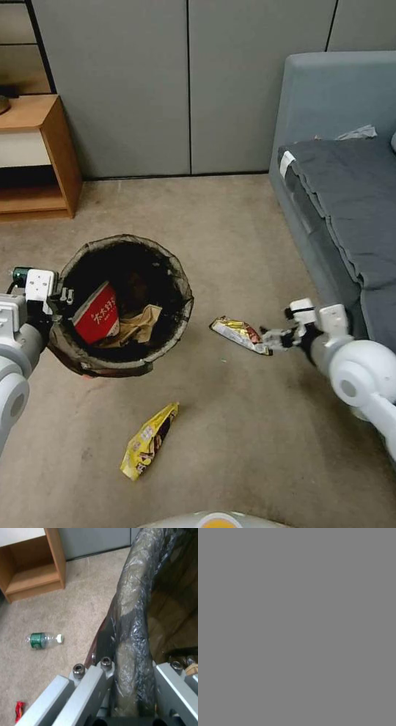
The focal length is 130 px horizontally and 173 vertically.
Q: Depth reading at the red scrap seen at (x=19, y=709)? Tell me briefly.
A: Close to 50.2 cm.
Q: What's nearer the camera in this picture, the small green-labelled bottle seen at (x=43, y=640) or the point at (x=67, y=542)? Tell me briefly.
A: the small green-labelled bottle seen at (x=43, y=640)
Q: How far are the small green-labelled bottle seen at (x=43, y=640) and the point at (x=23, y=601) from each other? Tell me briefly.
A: 40.5 cm
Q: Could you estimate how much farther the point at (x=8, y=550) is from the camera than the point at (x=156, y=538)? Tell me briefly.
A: Roughly 82.5 cm farther from the camera.
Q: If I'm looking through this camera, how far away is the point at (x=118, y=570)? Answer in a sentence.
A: The camera is 94.2 cm from the point at (x=118, y=570).
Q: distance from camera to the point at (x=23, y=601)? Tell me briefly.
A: Close to 90.4 cm.
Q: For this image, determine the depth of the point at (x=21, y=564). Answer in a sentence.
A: That's 105.6 cm.
